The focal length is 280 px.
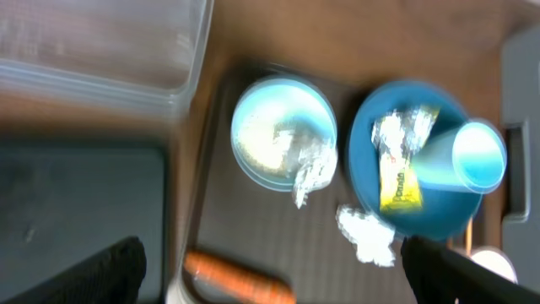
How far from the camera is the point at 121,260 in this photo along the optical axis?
3.20 inches

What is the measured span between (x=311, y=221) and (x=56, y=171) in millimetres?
289

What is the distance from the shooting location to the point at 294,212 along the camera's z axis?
1.107 ft

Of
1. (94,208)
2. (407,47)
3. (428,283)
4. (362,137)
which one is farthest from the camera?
(407,47)

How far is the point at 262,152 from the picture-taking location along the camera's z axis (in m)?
0.324

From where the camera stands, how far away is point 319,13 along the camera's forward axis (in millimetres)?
402

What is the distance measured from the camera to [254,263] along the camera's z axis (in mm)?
315

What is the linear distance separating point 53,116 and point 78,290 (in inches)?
11.98

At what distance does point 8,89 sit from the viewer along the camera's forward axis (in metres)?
0.286

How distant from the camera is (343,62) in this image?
0.398 metres

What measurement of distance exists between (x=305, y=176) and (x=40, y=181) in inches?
10.75

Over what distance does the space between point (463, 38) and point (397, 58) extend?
151 millimetres

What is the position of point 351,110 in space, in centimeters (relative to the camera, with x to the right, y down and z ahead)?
(11.2, -6.0, 38.5)

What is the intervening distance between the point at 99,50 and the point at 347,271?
1.307 ft

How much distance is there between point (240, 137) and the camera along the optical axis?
1.058 ft

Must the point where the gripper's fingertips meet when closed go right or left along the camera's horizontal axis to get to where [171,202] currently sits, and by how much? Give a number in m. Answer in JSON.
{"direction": "left", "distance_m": 0.111}

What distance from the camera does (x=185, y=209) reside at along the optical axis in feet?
1.010

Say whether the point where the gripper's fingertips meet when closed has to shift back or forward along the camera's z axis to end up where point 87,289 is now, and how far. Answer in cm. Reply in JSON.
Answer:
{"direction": "back", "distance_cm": 2.8}

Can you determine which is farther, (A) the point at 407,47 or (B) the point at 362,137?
(A) the point at 407,47

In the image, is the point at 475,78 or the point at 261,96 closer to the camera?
the point at 261,96

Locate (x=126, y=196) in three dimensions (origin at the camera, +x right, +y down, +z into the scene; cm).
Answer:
(-15.7, 4.7, 29.6)

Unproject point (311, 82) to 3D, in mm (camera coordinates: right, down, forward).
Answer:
(55, -97, 377)

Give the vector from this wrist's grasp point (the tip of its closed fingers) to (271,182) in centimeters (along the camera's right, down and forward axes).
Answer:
(0.0, 0.0, 21.0)

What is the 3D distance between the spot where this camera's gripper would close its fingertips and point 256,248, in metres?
0.237

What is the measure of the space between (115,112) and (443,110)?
42.3 centimetres

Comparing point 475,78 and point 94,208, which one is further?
point 475,78

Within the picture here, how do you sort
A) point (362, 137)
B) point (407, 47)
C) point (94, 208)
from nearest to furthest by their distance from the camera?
point (94, 208)
point (362, 137)
point (407, 47)
